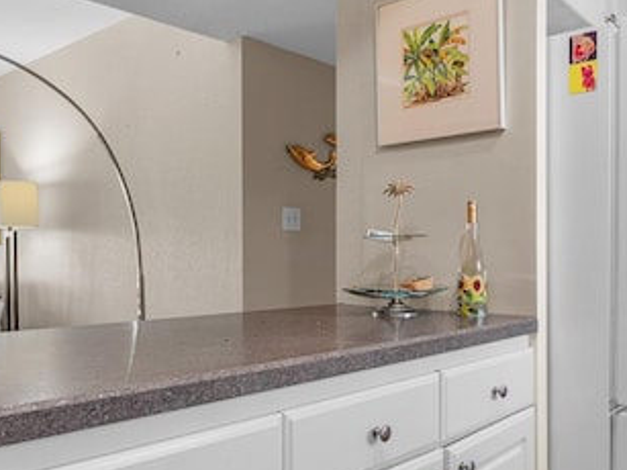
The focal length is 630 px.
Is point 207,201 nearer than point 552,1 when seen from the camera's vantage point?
No

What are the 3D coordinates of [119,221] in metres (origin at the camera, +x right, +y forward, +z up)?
(-1.14, 4.08, 0.07)

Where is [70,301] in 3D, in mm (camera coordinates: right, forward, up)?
(-1563, 4491, -445)

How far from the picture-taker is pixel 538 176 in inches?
65.4

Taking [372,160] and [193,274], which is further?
[193,274]

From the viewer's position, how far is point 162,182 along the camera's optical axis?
12.5 feet

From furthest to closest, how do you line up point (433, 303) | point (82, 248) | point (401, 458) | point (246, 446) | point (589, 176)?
point (82, 248)
point (433, 303)
point (589, 176)
point (401, 458)
point (246, 446)

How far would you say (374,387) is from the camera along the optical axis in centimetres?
122

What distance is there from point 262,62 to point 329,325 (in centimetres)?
217

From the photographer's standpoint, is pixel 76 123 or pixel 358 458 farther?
pixel 76 123

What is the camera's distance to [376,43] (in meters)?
2.10

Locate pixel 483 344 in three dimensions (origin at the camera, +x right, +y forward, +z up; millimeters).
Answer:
(410, 1476, -264)

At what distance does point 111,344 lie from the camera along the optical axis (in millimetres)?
1312

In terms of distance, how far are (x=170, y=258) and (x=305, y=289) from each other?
0.79m

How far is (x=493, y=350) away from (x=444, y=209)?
1.72 ft

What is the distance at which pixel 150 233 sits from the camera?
3.90m

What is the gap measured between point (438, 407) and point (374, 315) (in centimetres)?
48

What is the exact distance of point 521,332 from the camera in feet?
5.18

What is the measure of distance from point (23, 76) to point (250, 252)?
285 cm

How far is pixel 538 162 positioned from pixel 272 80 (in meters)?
2.07

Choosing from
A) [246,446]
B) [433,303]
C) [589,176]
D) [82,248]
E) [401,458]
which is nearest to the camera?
[246,446]

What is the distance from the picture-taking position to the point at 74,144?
453cm

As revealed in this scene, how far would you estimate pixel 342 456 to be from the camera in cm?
114
